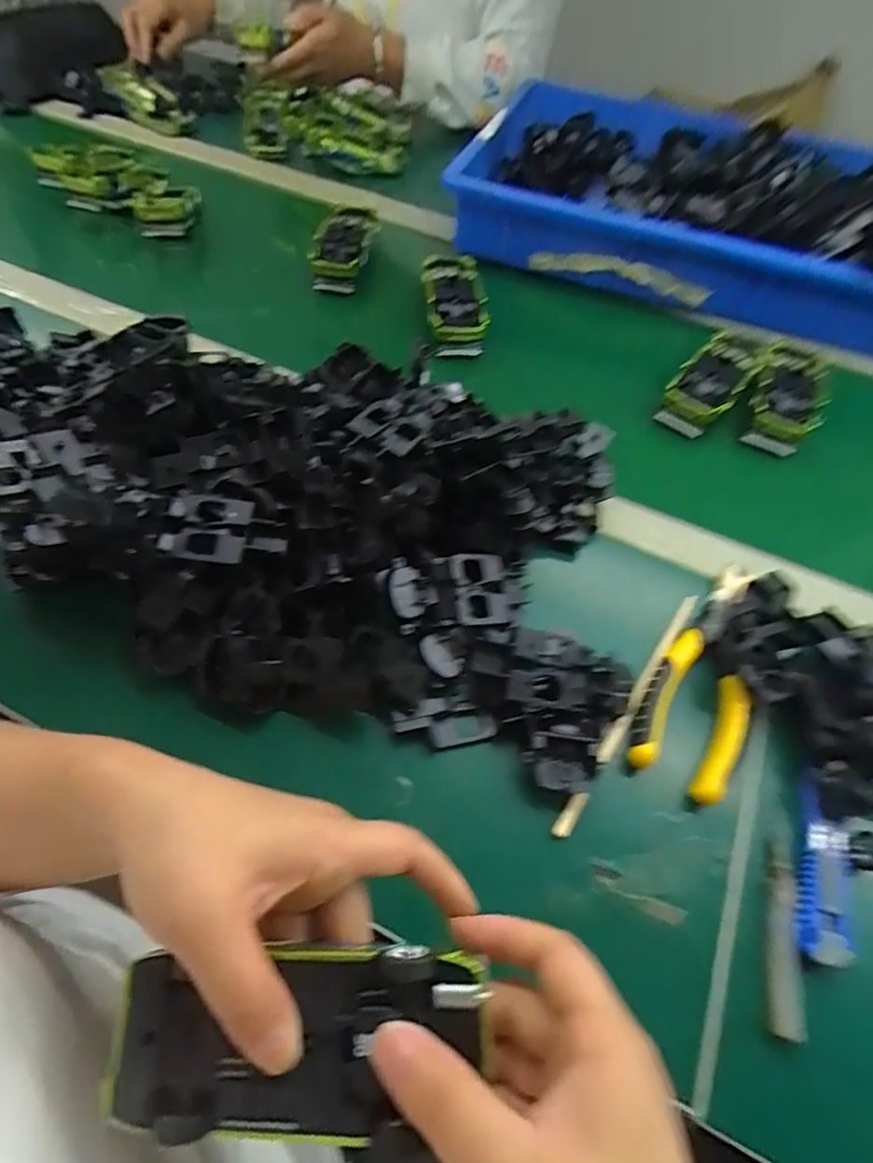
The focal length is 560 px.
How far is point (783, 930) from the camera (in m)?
0.280
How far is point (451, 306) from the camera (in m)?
0.538
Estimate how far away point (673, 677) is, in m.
0.346
